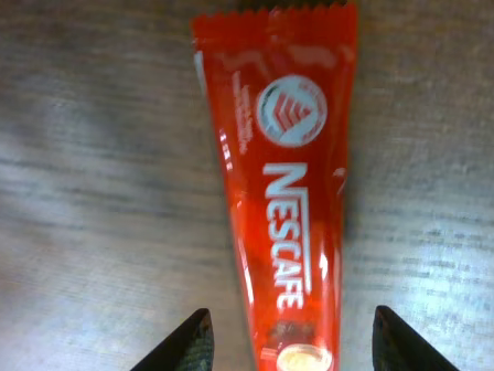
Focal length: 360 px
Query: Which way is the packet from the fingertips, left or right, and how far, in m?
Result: 0.003 to the left
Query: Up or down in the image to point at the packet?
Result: up
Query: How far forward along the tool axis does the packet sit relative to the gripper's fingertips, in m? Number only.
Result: 0.008
